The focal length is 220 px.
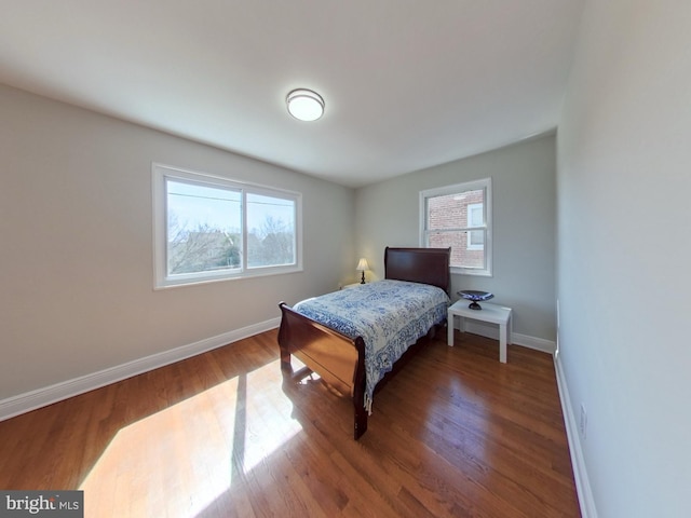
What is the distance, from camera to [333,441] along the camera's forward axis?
4.85ft

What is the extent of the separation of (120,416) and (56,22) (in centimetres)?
253

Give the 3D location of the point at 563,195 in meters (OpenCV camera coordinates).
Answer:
(1.80, -0.52, 1.84)

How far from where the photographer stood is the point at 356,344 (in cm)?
149

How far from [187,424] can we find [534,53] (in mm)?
3449

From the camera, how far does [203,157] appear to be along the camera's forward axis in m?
2.61

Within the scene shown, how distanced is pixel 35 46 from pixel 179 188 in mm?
1260

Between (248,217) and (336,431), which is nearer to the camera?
(336,431)

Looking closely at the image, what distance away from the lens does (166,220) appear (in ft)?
7.86

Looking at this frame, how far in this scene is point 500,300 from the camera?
9.21ft

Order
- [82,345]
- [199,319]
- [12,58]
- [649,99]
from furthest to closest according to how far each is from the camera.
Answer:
[199,319] → [82,345] → [12,58] → [649,99]

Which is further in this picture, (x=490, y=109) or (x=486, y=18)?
(x=490, y=109)

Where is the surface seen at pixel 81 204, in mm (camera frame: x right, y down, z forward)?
(-2270, -469, 1919)

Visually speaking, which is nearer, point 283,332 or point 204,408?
point 204,408

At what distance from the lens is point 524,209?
8.55ft

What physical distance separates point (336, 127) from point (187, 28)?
4.17 ft

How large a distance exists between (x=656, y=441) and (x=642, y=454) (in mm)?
116

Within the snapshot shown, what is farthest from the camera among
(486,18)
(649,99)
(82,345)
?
(82,345)

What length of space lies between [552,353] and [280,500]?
115 inches

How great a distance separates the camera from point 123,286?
215 centimetres

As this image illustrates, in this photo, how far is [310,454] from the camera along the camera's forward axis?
4.56 ft

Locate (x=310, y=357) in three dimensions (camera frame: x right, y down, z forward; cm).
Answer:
(-31, 87, 197)

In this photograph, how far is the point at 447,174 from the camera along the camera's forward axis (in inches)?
126
